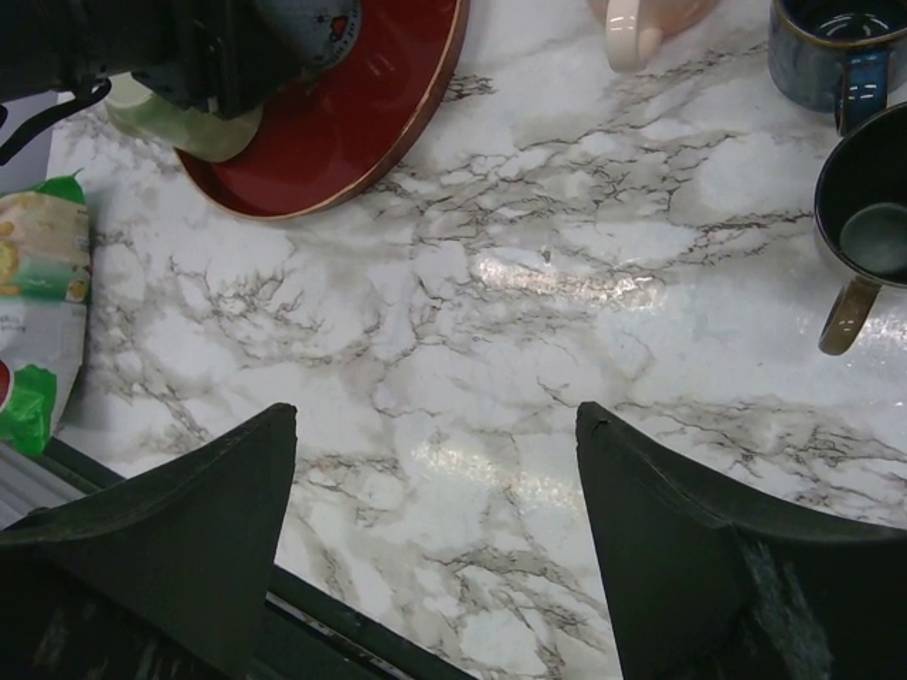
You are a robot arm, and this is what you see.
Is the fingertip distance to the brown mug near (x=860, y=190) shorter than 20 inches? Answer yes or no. yes
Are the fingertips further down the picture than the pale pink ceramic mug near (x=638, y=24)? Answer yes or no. yes
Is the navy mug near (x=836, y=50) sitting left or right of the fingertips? right
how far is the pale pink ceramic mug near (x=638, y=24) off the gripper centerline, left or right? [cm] 9 centimeters to the right
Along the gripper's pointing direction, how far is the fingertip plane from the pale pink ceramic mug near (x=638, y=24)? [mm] 189 millimeters
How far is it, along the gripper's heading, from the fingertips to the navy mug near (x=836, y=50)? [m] 0.14 meters
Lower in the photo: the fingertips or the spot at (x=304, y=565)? the spot at (x=304, y=565)
